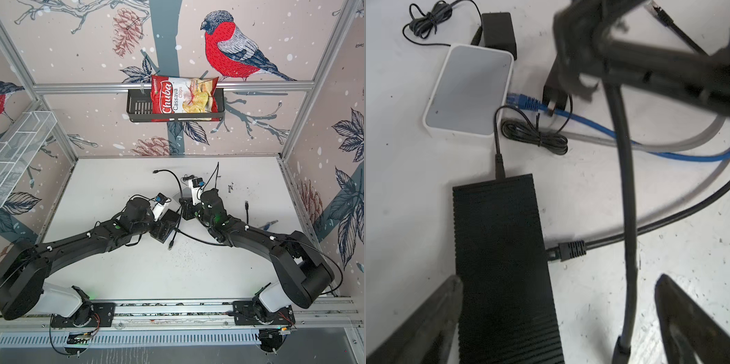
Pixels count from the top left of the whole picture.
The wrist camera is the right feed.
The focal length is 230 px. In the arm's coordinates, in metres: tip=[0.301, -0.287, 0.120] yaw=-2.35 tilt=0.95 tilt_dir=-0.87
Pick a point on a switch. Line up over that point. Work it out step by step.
Switch: at (499, 255)
Where the gripper would land: (540, 284)
Error right in the image ≈ -0.031 m
Error up in the image ≈ 0.019 m
Image right, in the arm's axes = (cos(yaw), sin(yaw)) = (cos(-2.35), sin(-2.35)) = (-0.703, -0.711)
Image up, in the arm's axes = (-sin(yaw), cos(yaw)) = (0.711, -0.703)
Move = error right × image right + error up × image up = -0.031 × (-0.703, -0.711) + 0.019 × (0.711, -0.703) = (0.035, 0.009) m
New position = tip + move = (0.301, -0.287) + (0.035, 0.009) = (0.336, -0.278) m
Distance to move = √(0.035² + 0.009²) = 0.036 m
Already lined up (within 0.02 m)? 0.036 ≥ 0.02, so no
